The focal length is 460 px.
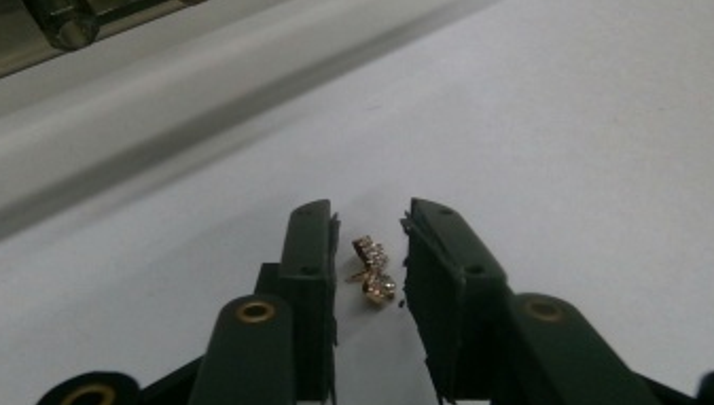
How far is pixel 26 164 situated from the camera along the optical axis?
11.8 centimetres

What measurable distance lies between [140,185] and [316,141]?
0.166ft

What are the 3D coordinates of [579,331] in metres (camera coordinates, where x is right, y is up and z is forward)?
(0.032, -0.019, 0.068)

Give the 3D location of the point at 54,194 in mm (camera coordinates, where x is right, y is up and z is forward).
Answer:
(-80, 2, 115)

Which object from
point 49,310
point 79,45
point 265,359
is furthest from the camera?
point 49,310

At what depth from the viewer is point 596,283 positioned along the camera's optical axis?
0.13 meters

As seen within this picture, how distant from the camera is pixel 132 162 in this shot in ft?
0.40

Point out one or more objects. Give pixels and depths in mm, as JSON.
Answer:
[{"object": "small gold-coloured trinket", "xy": [376, 274], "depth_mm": 116}]

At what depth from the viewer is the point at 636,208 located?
0.466ft

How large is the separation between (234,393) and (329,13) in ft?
0.45

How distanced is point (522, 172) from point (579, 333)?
81 mm

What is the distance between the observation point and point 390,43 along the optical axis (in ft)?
0.52

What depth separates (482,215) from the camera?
0.436 ft

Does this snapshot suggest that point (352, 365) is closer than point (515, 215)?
Yes

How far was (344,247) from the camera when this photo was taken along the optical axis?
12.2cm

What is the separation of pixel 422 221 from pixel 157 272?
6.7cm

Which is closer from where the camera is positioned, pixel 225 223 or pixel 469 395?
pixel 469 395

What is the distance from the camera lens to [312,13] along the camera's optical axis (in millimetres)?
159
